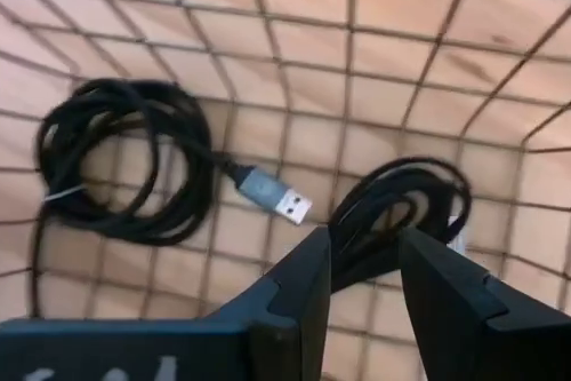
The basket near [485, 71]: nearer than 10 inches to the end effector's fingertips?
Yes.
